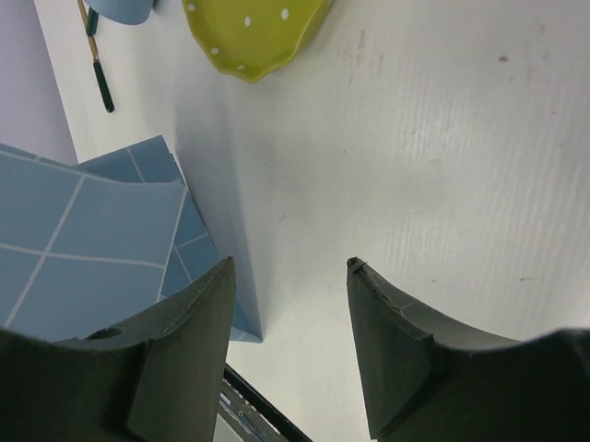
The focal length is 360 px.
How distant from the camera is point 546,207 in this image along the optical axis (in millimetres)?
198

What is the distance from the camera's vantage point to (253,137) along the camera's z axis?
0.361m

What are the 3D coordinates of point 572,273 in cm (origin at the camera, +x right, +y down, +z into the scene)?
(15.4, 2.9, 19.8)

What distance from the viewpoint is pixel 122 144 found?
2.061 ft

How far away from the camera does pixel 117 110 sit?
597 mm

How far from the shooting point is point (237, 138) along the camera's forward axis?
0.382m

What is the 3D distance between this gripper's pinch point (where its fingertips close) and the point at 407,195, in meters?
0.141

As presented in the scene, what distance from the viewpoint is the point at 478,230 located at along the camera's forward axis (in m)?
0.229

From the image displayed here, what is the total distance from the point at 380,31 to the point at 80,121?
0.736 metres

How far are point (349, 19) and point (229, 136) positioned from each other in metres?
0.186

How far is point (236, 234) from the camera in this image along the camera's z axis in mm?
442

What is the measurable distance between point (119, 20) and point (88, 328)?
12.65 inches

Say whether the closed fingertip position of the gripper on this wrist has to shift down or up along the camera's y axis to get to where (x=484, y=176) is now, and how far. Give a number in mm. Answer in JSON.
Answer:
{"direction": "up", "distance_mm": 45}

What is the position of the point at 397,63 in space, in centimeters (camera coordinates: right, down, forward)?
(6.7, -10.4, 23.2)

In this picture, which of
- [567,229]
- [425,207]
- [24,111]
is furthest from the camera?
[24,111]

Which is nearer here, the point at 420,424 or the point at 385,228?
the point at 420,424

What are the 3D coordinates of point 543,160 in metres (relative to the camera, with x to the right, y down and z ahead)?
(0.134, -0.033, 0.192)

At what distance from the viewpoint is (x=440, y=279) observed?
0.259m

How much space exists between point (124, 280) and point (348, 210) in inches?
7.89

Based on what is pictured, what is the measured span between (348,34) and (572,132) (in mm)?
153

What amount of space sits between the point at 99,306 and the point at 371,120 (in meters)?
0.259

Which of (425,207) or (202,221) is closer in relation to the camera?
(425,207)

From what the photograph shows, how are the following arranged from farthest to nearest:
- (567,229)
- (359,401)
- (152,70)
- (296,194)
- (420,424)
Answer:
(152,70), (359,401), (296,194), (567,229), (420,424)

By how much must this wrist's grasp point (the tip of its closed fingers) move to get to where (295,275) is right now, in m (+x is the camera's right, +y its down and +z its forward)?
(0.002, 0.040, 0.234)

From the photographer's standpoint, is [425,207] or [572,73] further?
[425,207]

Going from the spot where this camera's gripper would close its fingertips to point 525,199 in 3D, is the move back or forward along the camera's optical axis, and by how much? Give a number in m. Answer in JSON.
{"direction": "forward", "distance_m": 0.054}

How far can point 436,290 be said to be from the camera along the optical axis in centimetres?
26.5
